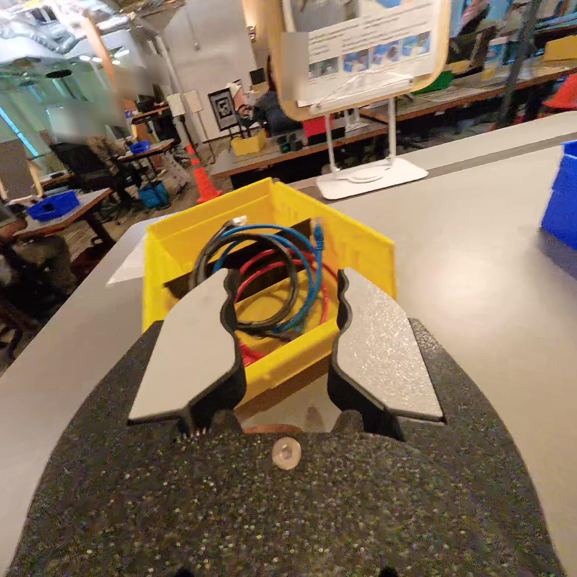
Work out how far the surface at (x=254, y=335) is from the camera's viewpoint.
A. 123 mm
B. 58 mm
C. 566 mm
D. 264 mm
D
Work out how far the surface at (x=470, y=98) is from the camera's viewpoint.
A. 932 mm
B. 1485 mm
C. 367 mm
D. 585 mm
B
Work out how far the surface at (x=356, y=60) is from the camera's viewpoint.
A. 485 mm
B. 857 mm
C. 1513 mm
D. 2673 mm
A
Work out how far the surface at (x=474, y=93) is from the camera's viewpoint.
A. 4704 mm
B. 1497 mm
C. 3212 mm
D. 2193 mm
B
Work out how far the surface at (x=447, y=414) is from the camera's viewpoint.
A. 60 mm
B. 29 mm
A
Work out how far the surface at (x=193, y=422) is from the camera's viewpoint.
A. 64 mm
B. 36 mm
A
